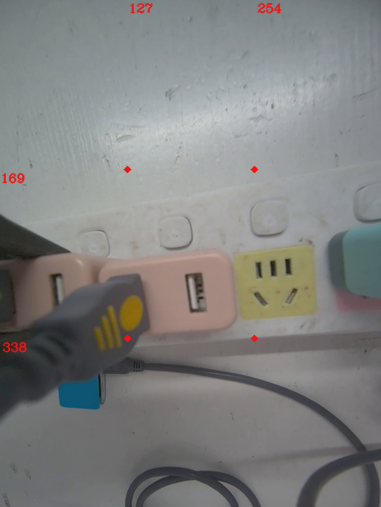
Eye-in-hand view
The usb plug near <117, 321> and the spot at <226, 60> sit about 0.157 meters from each other.
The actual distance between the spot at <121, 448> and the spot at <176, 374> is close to 0.085 meters.
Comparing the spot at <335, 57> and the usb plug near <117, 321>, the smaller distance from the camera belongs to the usb plug near <117, 321>.
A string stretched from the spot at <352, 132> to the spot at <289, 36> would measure 0.061 meters.
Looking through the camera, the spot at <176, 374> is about 0.151 meters away.
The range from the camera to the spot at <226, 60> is 0.139 meters.
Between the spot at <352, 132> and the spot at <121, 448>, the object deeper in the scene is the spot at <121, 448>.
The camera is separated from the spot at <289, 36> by 0.135 meters.
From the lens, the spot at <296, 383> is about 0.142 meters away.
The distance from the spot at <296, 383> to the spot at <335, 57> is 0.198 meters.
